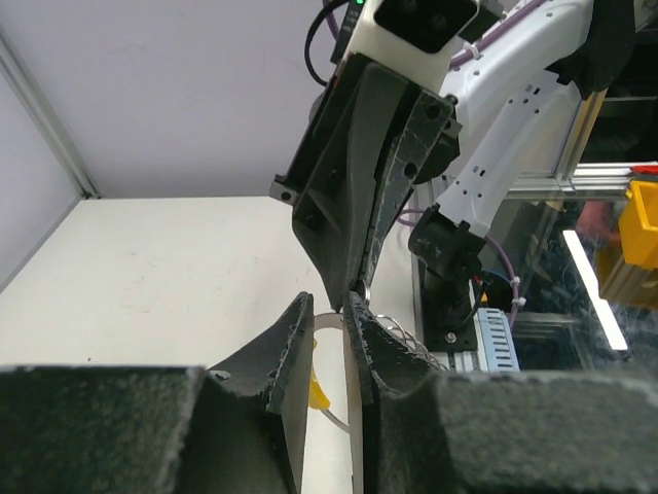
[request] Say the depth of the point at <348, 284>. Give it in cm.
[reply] 18.2 cm
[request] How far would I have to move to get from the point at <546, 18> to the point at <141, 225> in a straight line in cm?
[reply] 72.5 cm
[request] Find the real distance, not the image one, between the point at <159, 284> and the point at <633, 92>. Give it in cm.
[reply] 239.5 cm
